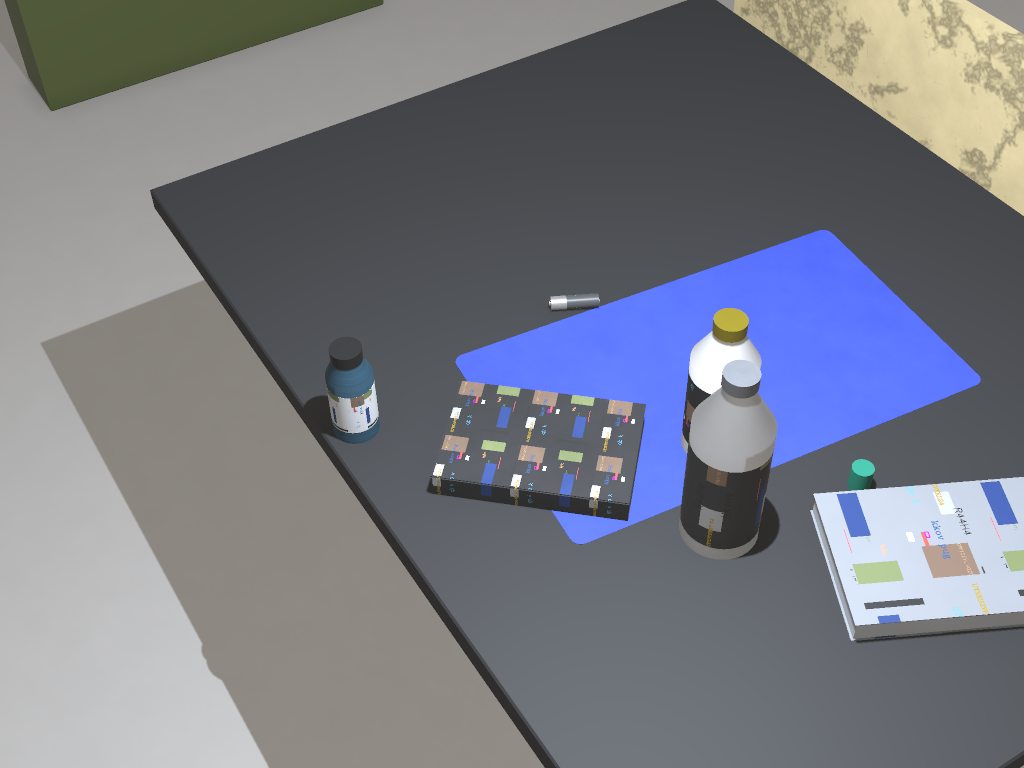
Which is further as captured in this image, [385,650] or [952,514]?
[385,650]

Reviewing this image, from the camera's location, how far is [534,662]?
1.099 meters

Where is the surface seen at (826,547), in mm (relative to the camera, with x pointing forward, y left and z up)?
(1167, -272, -142)

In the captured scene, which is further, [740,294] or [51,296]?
[51,296]

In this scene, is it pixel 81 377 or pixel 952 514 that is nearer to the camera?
pixel 952 514

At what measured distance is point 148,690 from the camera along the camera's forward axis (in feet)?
5.965

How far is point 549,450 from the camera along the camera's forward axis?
122.7cm

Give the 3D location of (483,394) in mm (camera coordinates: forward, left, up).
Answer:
(1278, 27, -10)

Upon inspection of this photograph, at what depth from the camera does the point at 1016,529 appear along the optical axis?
1157 mm

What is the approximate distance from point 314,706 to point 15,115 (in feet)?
5.172

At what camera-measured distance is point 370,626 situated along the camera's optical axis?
188.4cm

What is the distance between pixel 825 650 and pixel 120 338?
154.2 centimetres

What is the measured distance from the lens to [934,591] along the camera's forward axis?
3.654 ft

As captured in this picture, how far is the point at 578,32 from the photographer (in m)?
2.958

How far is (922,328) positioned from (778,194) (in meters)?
0.250

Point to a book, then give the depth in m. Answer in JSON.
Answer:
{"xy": [540, 450], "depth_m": 1.227}

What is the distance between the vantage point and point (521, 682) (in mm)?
1086

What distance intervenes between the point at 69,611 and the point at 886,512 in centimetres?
122.4
